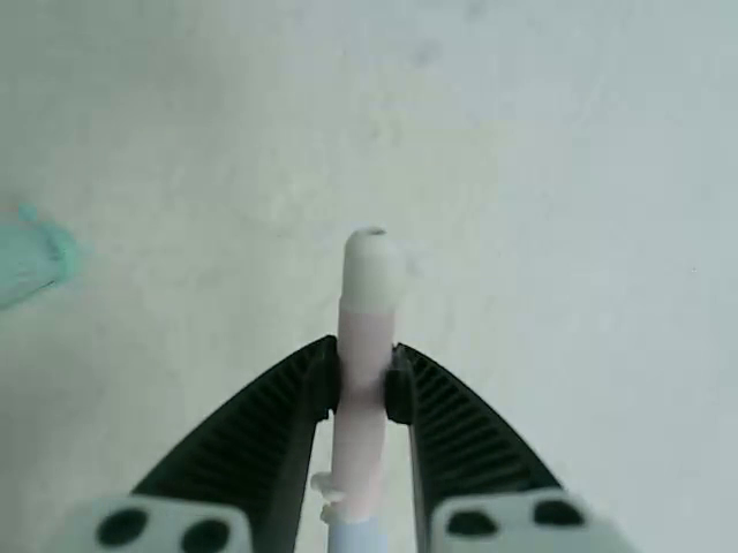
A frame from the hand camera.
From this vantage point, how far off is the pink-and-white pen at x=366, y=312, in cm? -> ~13.2 cm
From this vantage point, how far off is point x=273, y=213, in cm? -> ~25.6 cm
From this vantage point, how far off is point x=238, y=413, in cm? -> ~10.7 cm
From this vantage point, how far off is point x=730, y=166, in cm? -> ~29.0 cm
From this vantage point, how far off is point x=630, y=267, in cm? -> ~28.9 cm
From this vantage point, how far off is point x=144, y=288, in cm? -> ~25.1 cm
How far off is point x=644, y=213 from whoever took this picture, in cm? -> ~28.6 cm
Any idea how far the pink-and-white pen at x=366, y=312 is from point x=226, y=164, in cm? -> ~14.8 cm
